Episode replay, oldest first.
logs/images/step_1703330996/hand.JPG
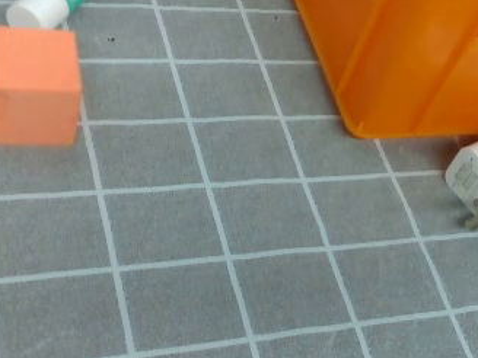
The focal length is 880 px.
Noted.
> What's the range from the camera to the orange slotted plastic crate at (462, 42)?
37.9 cm.
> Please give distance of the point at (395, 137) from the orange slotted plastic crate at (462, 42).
6.9 cm.
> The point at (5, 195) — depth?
36.0 cm.
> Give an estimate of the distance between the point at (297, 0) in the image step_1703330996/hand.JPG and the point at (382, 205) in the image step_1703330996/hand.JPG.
13.3 cm.
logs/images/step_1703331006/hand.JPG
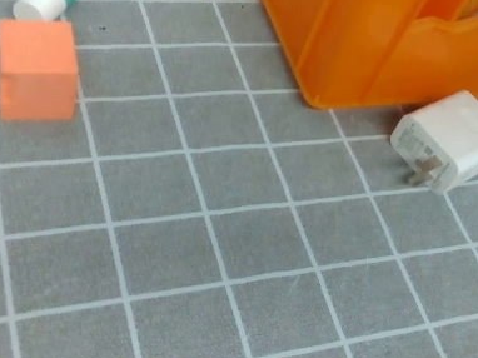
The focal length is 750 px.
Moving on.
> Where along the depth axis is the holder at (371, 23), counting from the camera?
37.4 cm.
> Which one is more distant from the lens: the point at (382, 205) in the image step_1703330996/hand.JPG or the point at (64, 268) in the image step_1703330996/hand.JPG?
The point at (382, 205) in the image step_1703330996/hand.JPG.
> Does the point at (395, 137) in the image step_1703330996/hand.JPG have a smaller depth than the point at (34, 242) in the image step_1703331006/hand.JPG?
No.
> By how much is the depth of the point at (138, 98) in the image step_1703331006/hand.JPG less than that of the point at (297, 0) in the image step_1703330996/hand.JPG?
7.2 cm.
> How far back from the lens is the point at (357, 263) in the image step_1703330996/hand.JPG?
38.1 cm.
